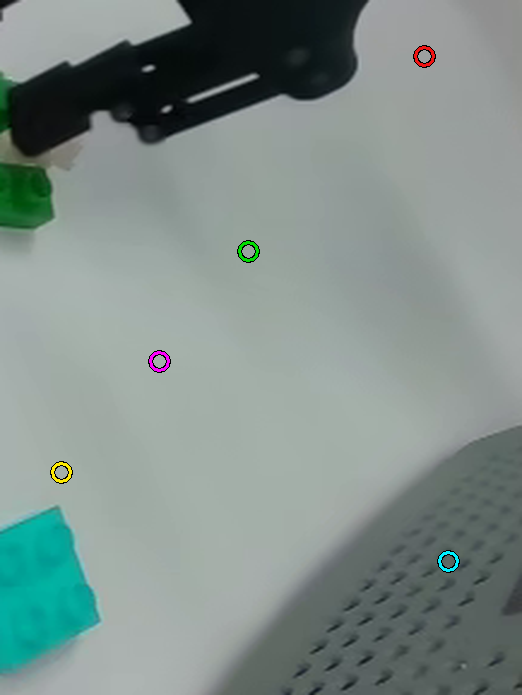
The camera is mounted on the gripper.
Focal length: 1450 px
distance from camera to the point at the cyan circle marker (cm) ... 40.8
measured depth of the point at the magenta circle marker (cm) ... 44.2
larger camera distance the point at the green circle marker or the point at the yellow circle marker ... point at the green circle marker
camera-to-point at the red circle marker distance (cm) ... 63.4
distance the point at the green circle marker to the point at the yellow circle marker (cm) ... 12.8
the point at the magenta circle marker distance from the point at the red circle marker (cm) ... 25.4
